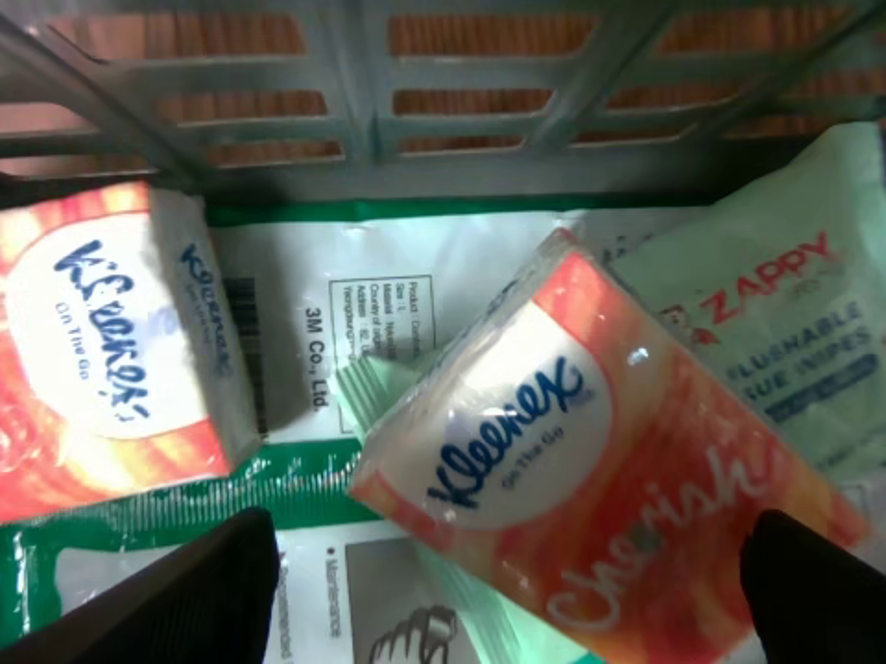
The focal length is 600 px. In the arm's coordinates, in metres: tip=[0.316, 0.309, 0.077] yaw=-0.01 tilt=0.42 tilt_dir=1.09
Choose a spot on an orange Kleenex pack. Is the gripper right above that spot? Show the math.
Orange Kleenex pack: at (597, 462)
Where the gripper would land: (501, 544)
Gap right in the image ~ 0.015 m
Gap up in the image ~ 0.014 m
Image right, in the arm's axes = (cos(yaw), sin(yaw)) = (cos(-0.01), sin(-0.01)) = (1.000, -0.010)
Image up, in the arm's axes = (-sin(yaw), cos(yaw)) = (0.010, 1.000)
Move = gap right * image right + gap up * image up = 0.015 * (1.000, -0.010) + 0.014 * (0.010, 1.000) = (0.015, 0.014) m
Goal = tip + move = (0.316, 0.309) + (0.015, 0.014) = (0.331, 0.323) m
Length of the move = sqrt(0.015**2 + 0.014**2) = 0.021 m
Lined up (within 0.02 m)? 0.021 >= 0.02, so no
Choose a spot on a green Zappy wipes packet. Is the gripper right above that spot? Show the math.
Green Zappy wipes packet: at (789, 316)
Where the gripper would land: (501, 544)
Gap right in the image ~ 0.068 m
Gap up in the image ~ 0.035 m
Image right, in the arm's axes = (cos(yaw), sin(yaw)) = (cos(-0.01), sin(-0.01)) = (1.000, -0.010)
Image up, in the arm's axes = (-sin(yaw), cos(yaw)) = (0.010, 1.000)
Move = gap right * image right + gap up * image up = 0.068 * (1.000, -0.010) + 0.035 * (0.010, 1.000) = (0.068, 0.034) m
Goal = tip + move = (0.316, 0.309) + (0.068, 0.034) = (0.384, 0.343) m
Length of the move = sqrt(0.068**2 + 0.034**2) = 0.076 m
Lined up (within 0.02 m)? 0.076 >= 0.02, so no
